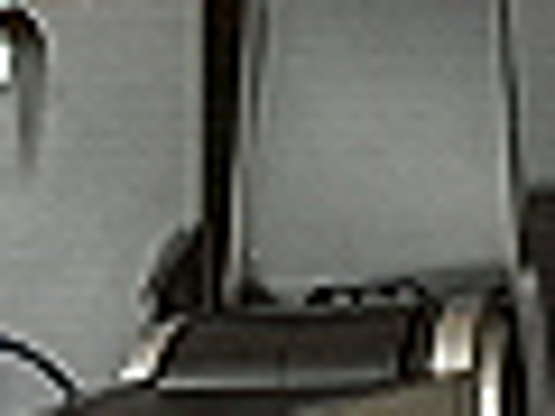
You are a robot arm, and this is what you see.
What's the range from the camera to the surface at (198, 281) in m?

0.501

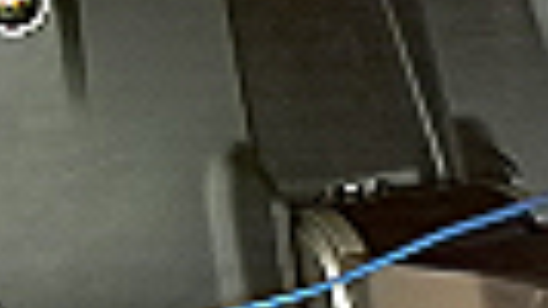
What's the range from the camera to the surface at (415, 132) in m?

0.538

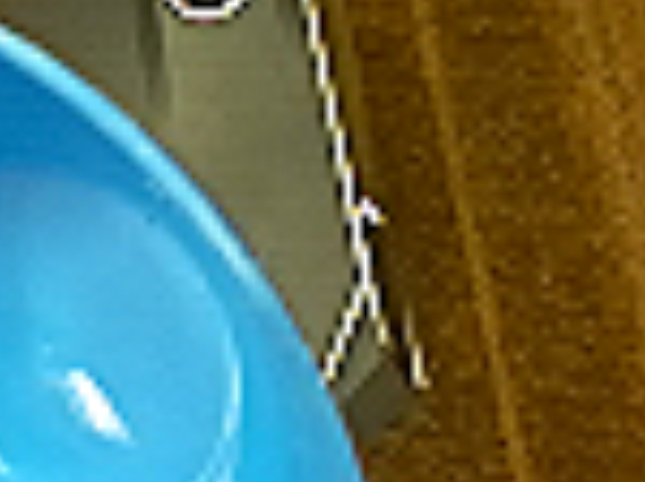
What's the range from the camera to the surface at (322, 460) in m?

0.116

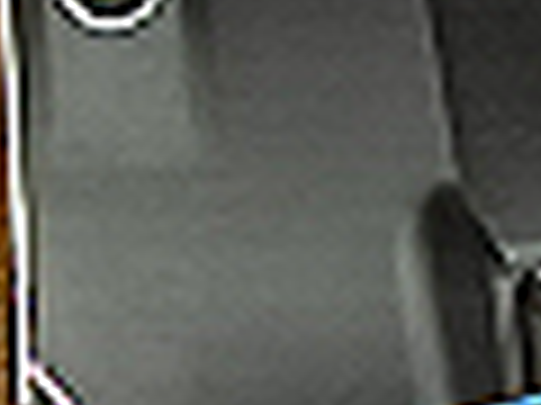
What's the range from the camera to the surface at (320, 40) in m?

0.446

